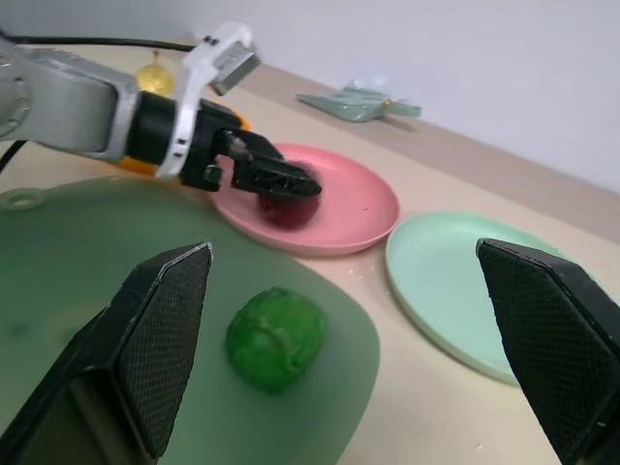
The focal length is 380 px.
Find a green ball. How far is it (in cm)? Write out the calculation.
Pixel: (276, 334)
Edges: (246, 379), (302, 295)
Span in the image = √((302 - 246)² + (379 - 295)²) = 101 px
True span ≈ 5.3 cm
Distance = focal length × true span / span in the image = 380 × 5.3 / 101 = 19.9 cm
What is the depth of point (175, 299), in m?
0.075
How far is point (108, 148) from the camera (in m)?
0.255
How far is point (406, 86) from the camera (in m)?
0.689
